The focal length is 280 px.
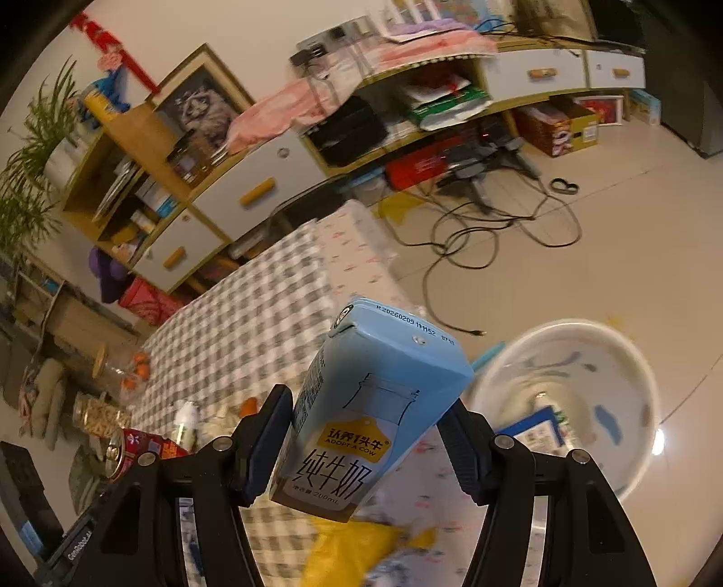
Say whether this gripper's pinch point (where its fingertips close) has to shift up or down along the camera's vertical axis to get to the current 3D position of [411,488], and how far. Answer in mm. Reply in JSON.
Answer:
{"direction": "down", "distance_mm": 103}

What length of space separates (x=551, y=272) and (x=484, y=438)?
0.599 metres

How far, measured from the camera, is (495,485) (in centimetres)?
6.2

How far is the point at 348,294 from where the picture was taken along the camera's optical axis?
32.3 centimetres

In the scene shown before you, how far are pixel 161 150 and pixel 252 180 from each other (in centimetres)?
35.5

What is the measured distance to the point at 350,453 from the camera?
92 millimetres

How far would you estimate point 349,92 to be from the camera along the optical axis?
519mm

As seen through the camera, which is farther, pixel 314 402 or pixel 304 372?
pixel 304 372

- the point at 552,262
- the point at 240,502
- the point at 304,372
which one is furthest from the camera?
the point at 552,262

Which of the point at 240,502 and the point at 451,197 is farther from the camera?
the point at 451,197

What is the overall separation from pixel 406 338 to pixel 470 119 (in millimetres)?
831

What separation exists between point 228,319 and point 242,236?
519 millimetres

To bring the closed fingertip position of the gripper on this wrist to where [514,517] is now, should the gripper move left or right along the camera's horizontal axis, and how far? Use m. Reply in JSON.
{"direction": "right", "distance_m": 0.035}

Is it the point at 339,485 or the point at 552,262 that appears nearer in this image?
the point at 339,485

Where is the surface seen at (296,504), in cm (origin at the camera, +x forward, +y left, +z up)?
(10.6, 3.1, -8.7)

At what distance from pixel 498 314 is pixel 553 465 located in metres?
0.528

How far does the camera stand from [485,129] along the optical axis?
648 mm

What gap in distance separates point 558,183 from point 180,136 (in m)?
1.232

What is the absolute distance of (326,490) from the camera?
0.101 meters

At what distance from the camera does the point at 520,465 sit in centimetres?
6.3

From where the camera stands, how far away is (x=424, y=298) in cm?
63.6

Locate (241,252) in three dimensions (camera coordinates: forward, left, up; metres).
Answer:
(0.864, 0.409, 0.222)

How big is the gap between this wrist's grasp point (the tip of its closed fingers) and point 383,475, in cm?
4.2

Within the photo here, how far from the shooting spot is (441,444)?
202mm

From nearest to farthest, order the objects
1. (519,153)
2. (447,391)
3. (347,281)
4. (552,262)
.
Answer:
(447,391) → (347,281) → (552,262) → (519,153)

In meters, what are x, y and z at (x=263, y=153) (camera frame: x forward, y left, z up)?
(0.600, 0.258, 0.426)

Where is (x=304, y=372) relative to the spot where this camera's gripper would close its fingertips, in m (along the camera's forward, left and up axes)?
(0.161, 0.064, -0.022)
